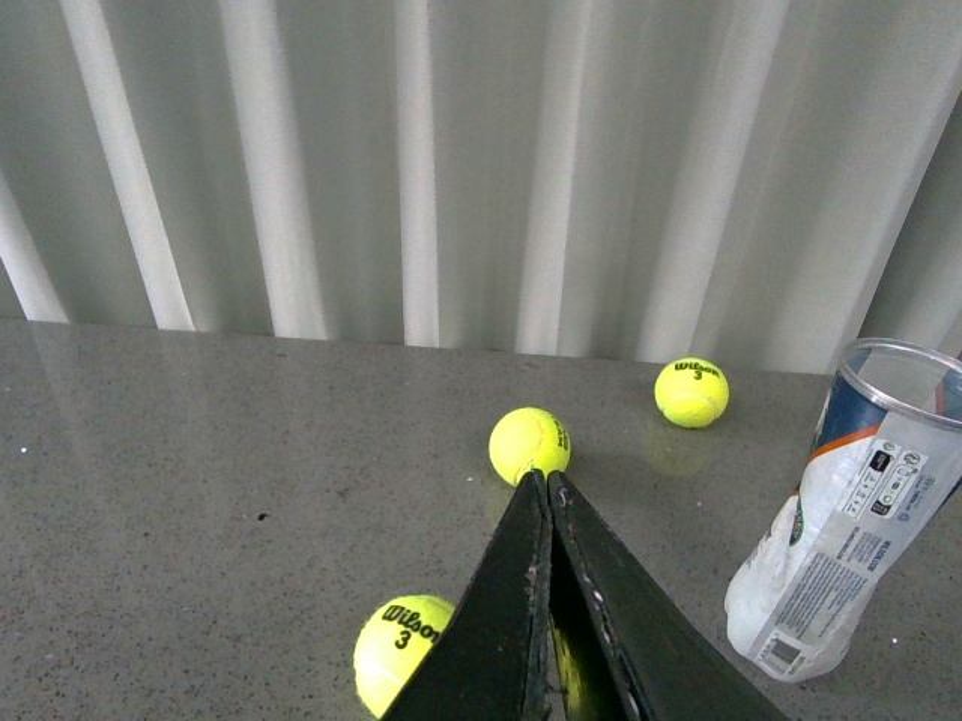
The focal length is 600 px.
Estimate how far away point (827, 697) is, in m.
0.365
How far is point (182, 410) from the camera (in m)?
0.574
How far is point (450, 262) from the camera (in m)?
0.654
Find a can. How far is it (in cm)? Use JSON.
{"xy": [842, 503], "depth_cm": 29.5}
